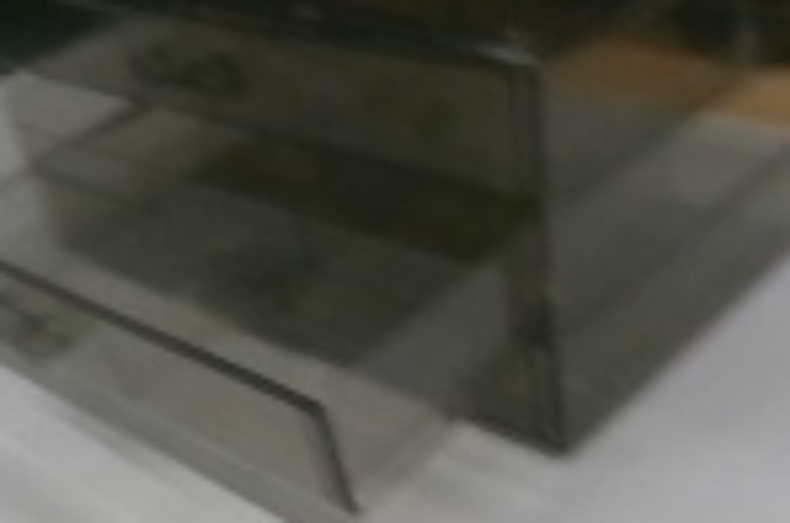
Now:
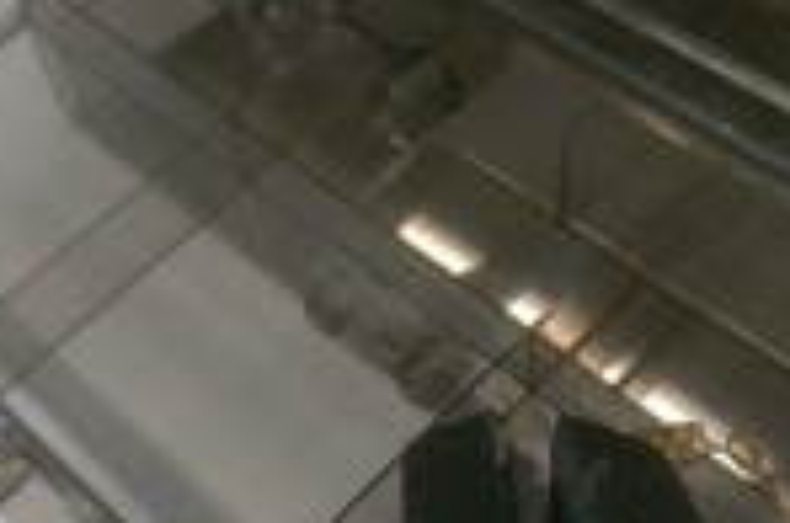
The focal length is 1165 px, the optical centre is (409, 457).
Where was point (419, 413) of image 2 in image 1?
[266, 350]
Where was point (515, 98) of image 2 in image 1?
[256, 72]
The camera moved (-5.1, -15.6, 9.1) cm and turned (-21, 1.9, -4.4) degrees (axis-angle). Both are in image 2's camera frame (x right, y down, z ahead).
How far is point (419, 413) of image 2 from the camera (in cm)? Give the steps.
Same point in image 1: (266, 350)
Lens distortion: small
With the camera's turn undone = (266, 350) rotated by (21, -1.9, 4.4) degrees = (235, -133)
Disparity in y = -133 - 413 = -546 px
Pixels from centre = -133 - 457 = -590 px
Depth = (focal length · move down - pixels from centre · move ahead) / disparity = (1165 · (-15.6) - (-590) · 9.1) / (-546) = (-18174 - (-5369)) / (-546) = -12805 / (-546) = 23.5 cm
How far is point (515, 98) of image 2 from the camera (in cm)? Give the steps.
Same point in image 1: (256, 72)
Lens distortion: small
With the camera's turn undone = (256, 72) rotated by (21, -1.9, 4.4) degrees = (232, -516)
Disparity in y = -516 - 98 = -614 px
Pixels from centre = -516 - 457 = -973 px
Depth = (focal length · move down - pixels from centre · move ahead) / disparity = (1165 · (-15.6) - (-973) · 9.1) / (-614) = (-18174 - (-8854.3)) / (-614) = -9319.7 / (-614) = 15.2 cm
